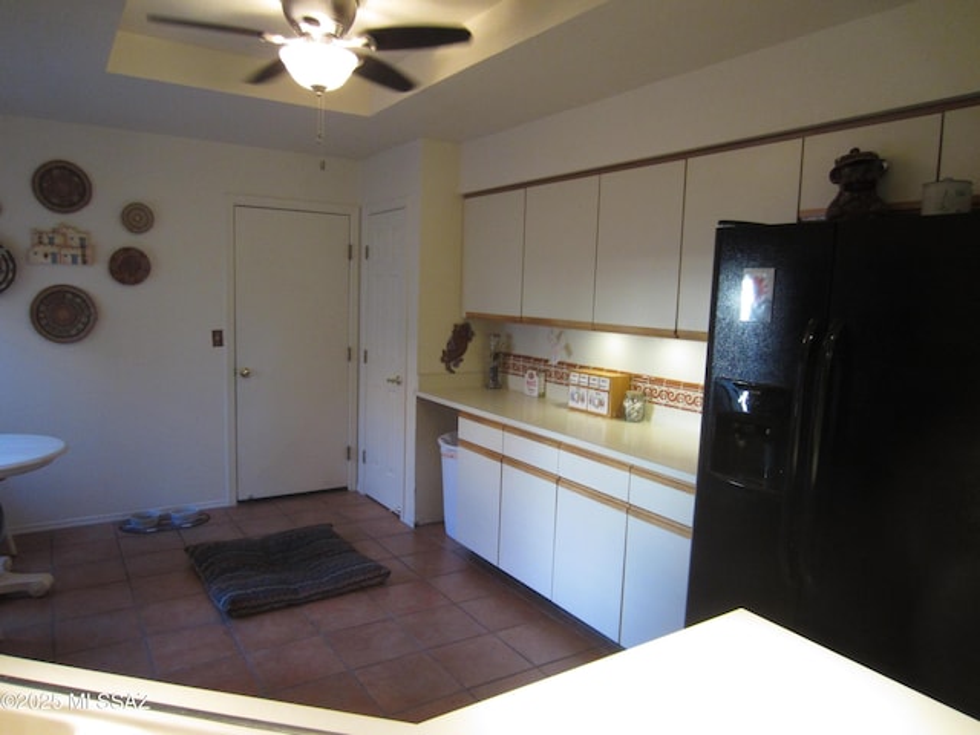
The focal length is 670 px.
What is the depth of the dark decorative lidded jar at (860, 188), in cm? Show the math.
Endpoints: (855, 147), (855, 216)
Real span ≈ 21.1 cm
Apparent span = 216 − 147 = 69 px
Distance from the camera = focal length × real span / apparent span = 670 × 21.1 / 69 = 204.9 cm
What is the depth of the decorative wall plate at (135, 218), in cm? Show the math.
Endpoints: (119, 218), (155, 218)
Real span ≈ 21.9 cm
Apparent span = 155 − 119 = 36 px
Distance from the camera = focal length × real span / apparent span = 670 × 21.9 / 36 = 407.6 cm
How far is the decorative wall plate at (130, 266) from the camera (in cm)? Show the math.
Endpoints: (107, 266), (152, 266)
Real span ≈ 27.1 cm
Apparent span = 152 − 107 = 45 px
Distance from the camera = focal length × real span / apparent span = 670 × 27.1 / 45 = 403.5 cm
